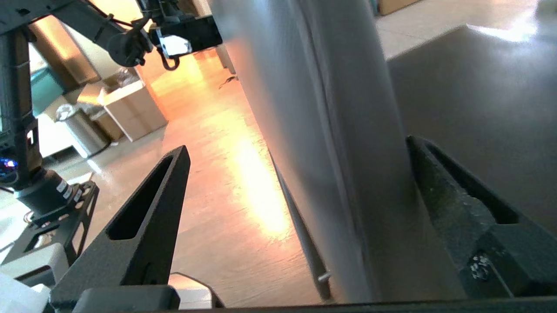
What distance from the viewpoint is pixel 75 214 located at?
652 mm

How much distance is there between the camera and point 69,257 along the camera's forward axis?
56.8 cm

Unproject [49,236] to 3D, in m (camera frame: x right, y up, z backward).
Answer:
(-0.508, -0.172, -0.610)

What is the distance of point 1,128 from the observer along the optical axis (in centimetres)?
53.4

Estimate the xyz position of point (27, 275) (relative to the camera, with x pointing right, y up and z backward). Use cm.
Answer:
(-47.0, -21.8, -51.7)

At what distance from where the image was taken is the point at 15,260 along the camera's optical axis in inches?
22.17

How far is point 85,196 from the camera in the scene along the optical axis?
70.0 cm

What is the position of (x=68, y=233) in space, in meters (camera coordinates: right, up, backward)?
(-0.458, -0.163, -0.602)

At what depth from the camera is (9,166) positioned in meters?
0.566

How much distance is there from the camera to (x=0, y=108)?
1.705 ft

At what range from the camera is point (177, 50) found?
450 millimetres

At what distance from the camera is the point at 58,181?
63.7cm
